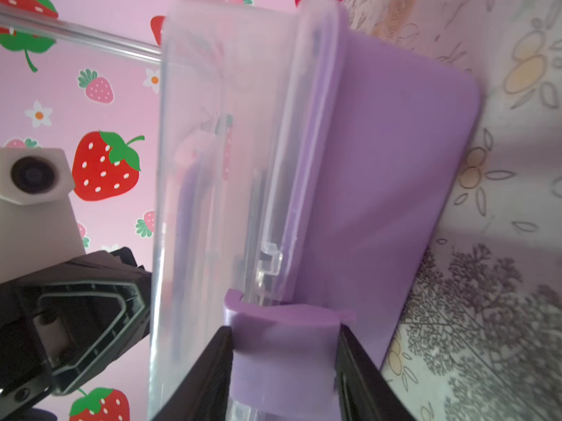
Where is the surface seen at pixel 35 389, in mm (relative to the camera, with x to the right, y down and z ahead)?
(-137, 94, 135)

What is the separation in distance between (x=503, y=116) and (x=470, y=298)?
6.7cm

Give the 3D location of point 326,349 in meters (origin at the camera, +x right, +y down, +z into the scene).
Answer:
(0.016, 0.047, 0.086)

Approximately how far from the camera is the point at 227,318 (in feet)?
0.291

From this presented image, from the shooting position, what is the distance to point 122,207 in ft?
2.179

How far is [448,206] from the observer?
10.7 centimetres

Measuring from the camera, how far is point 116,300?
0.150m

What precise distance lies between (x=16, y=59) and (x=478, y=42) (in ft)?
3.090

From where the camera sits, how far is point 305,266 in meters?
0.102

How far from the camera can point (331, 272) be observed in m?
0.107

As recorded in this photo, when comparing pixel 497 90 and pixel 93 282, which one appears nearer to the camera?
pixel 497 90

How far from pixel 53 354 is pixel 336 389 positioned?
0.502 ft

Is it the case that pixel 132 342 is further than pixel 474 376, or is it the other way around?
pixel 132 342

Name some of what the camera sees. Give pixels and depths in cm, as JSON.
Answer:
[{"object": "purple latch", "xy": [283, 328], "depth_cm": 8.5}]

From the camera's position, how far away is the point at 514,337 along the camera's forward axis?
0.250 ft

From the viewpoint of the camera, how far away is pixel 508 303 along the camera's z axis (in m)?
0.079

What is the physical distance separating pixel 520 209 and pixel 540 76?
43mm

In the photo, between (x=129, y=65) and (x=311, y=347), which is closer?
(x=311, y=347)
